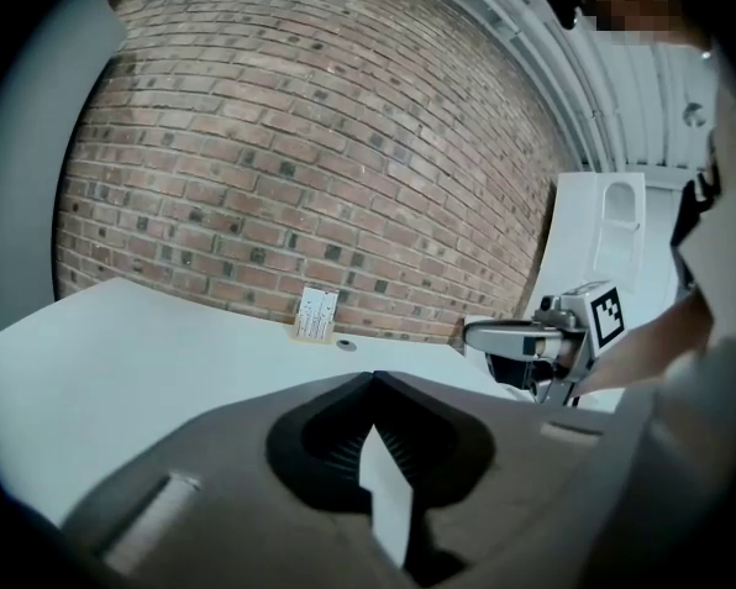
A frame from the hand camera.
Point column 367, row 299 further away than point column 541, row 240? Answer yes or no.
no
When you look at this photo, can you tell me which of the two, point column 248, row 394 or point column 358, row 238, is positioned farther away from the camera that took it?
That would be point column 358, row 238.
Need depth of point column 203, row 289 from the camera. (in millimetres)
413 millimeters, roughly.
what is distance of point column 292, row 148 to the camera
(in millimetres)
Roughly 390 millimeters.
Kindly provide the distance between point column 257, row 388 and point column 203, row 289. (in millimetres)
They're about 345 millimeters apart.
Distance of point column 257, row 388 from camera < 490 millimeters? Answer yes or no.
yes
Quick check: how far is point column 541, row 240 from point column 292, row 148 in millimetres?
Around 1435 millimeters, point to point.
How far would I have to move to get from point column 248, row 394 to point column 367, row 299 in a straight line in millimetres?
It's about 416 millimeters.
